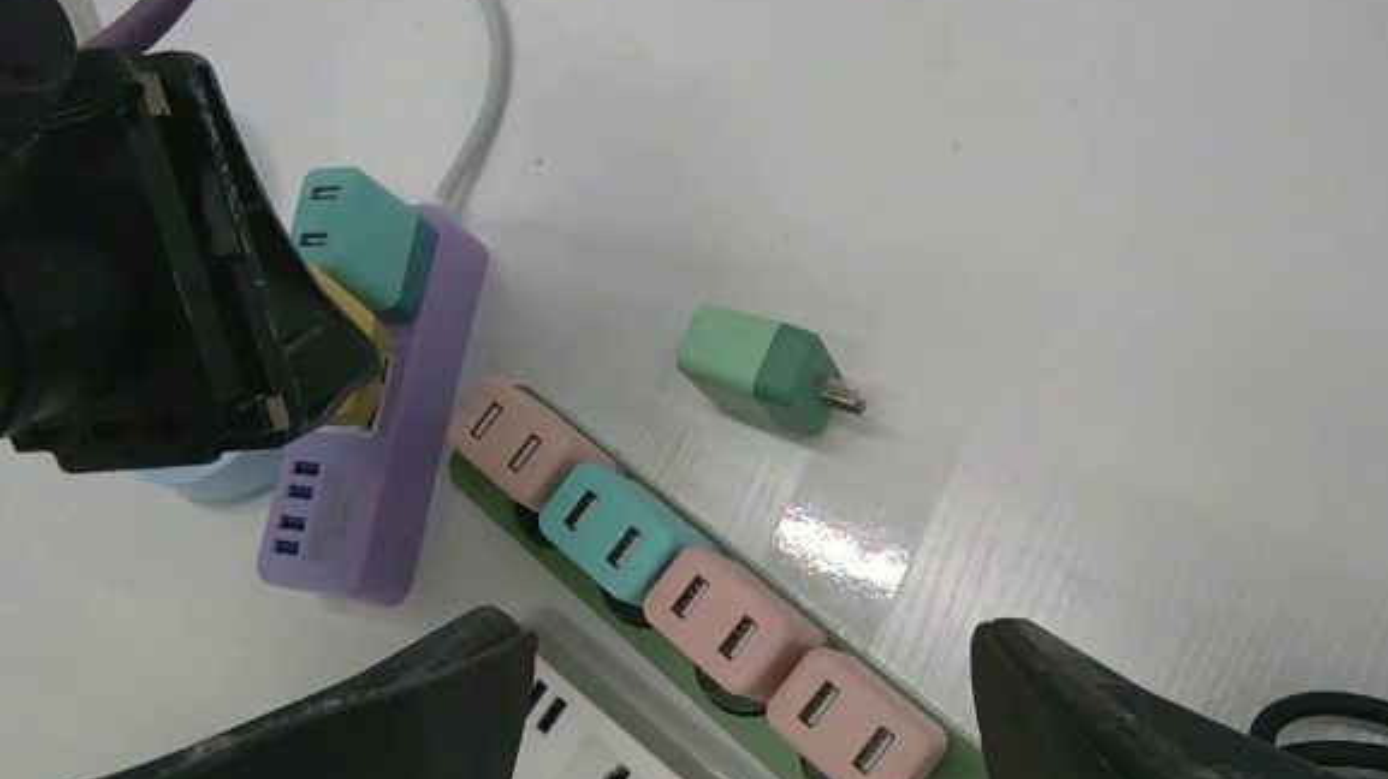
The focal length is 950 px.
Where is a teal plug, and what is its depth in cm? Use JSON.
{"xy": [761, 366], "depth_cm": 30.5}
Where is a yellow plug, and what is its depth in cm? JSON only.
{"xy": [371, 328], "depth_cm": 33.6}
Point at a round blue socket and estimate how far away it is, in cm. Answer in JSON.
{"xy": [244, 474], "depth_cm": 38.5}
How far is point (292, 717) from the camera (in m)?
0.095
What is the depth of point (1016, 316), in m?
0.328
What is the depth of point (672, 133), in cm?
38.6
